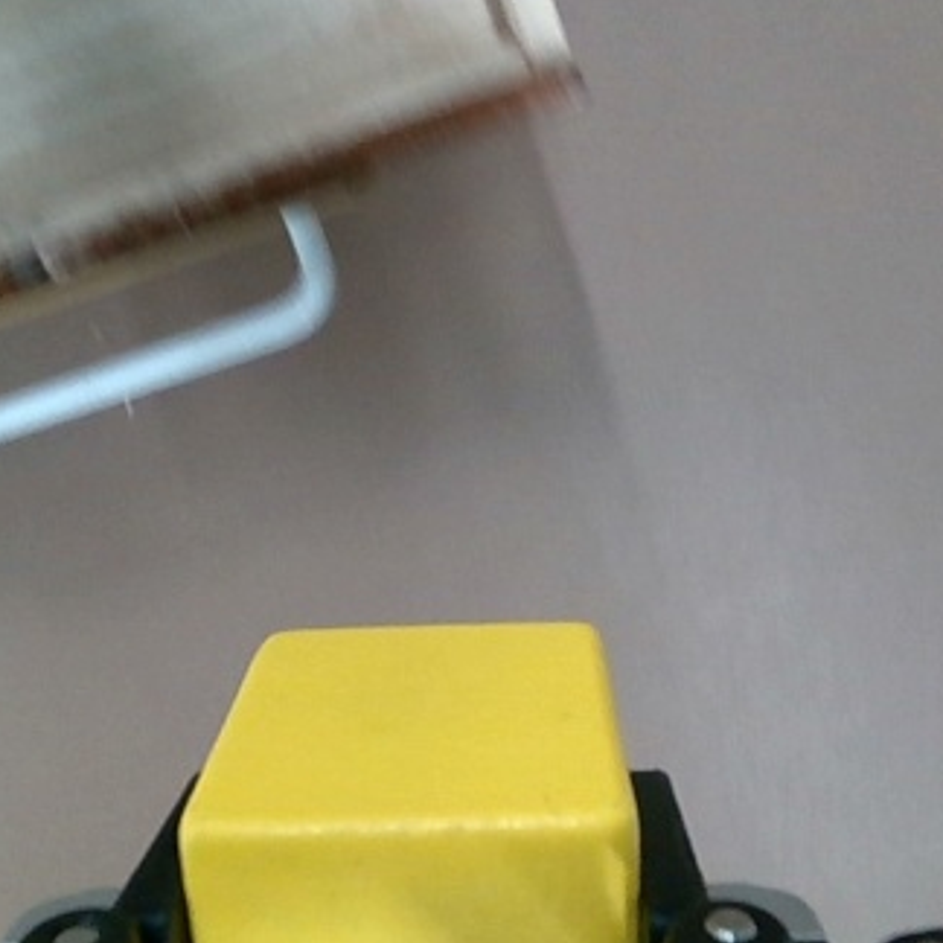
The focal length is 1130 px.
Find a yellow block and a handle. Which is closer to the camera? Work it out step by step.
Yellow block: at (411, 833), depth ~ 11.6 cm
Handle: at (275, 324), depth ~ 31.6 cm
Compare the depths: 11.6 < 31.6
Closer: yellow block
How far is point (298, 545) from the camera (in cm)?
46.3
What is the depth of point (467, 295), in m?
0.450
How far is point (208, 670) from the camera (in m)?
0.470
